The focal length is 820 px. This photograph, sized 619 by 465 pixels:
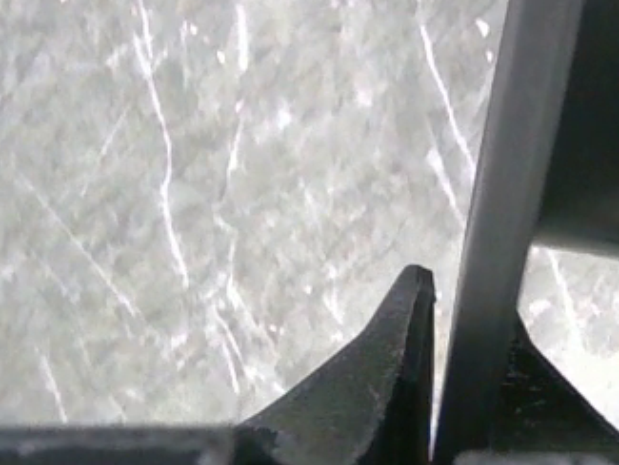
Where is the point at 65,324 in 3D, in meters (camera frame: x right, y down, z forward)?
(-0.112, 0.043, 0.430)

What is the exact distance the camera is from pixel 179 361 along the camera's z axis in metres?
0.410

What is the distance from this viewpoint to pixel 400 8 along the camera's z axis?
12.41 inches

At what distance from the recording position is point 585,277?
0.318 metres

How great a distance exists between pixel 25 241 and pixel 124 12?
12.5cm

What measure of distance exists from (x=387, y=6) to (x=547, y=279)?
0.413 feet

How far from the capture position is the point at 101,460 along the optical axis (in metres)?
0.037

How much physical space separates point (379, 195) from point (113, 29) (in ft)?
0.437

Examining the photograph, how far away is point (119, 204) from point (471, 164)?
0.538ft

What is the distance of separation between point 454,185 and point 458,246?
2.6 centimetres

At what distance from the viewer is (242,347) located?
1.291 ft

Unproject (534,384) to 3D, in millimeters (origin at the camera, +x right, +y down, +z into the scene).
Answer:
(25, 17, 91)

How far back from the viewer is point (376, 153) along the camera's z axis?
338 mm

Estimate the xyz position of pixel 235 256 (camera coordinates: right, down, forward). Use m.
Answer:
(-0.030, 0.010, 0.380)

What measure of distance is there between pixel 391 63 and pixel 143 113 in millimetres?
115

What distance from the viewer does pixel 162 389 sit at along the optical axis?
0.419m

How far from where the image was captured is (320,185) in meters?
0.352

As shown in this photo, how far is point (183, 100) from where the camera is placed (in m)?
0.366
